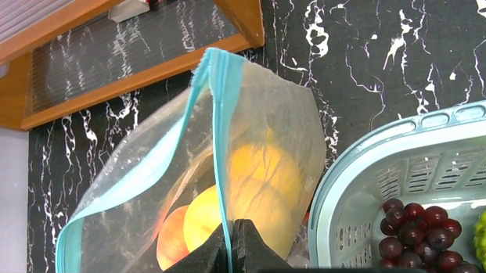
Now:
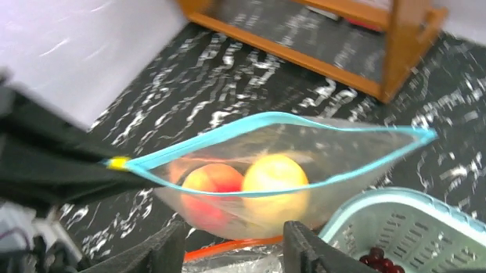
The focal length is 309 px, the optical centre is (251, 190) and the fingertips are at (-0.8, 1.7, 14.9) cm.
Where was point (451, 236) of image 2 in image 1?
[465, 146]
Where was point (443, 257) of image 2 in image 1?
[478, 165]
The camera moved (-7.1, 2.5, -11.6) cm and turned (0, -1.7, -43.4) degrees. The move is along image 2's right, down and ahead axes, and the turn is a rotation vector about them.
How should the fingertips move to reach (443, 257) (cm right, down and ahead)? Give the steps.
Match in image 1: (478, 165)
Lens distortion: small
With the camera's turn undone = (478, 165) rotated by (0, 1.7, 43.4) degrees = (445, 334)
Disparity in y = 334 − 257 = 77 px
Pixels from centre = 334 − 190 = 144 px
Depth = (focal length × move down − pixels from centre × move ahead) ÷ disparity = (309 × 2.5 − 144 × (-11.6)) ÷ 77 = (772.5 − (-1670.4)) ÷ 77 = 2442.9 ÷ 77 = 31.7 cm
Right of the camera ≈ 20.0 cm
Down from the camera ≈ 7.0 cm
Offset = (right, down, depth) − fingertips = (20.0, 7.0, 31.7) − (-0.8, 1.7, 14.9) = (20.8, 5.3, 16.8) cm
Between the fingers? no
